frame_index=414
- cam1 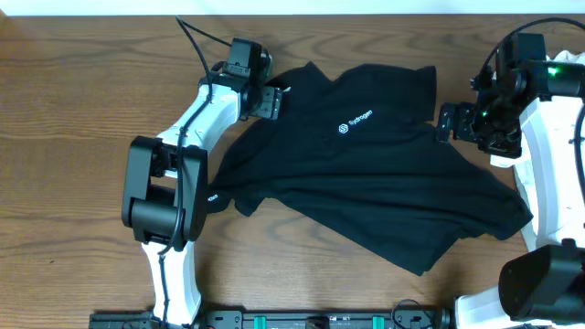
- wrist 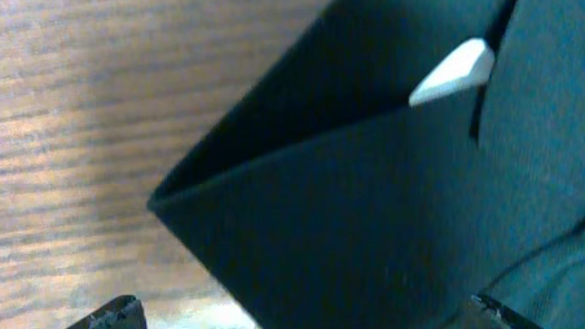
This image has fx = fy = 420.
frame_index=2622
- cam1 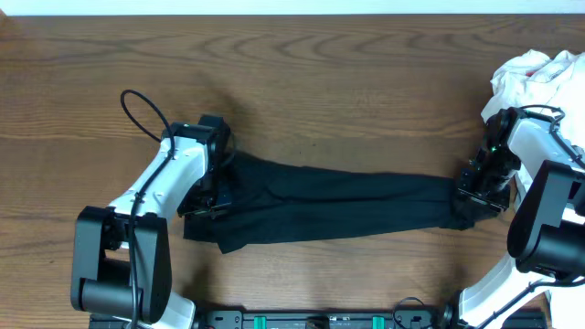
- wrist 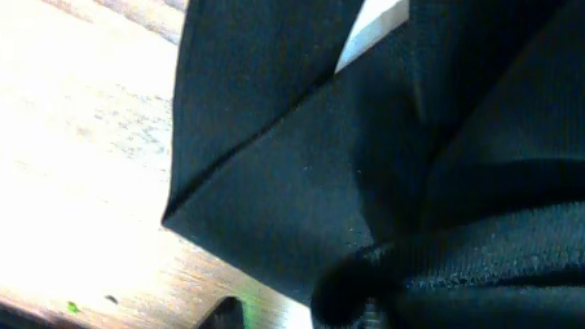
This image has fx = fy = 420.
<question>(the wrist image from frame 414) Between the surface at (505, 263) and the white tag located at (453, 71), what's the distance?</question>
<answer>~2.4 in</answer>
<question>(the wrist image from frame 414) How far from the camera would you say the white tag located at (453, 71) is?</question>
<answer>~5.0 in</answer>
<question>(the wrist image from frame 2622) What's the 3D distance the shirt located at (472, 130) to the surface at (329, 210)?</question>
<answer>~2.0 in</answer>
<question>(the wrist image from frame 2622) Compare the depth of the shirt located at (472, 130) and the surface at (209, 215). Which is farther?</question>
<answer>the surface at (209, 215)</answer>
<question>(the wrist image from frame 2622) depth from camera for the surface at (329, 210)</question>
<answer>~5.4 in</answer>
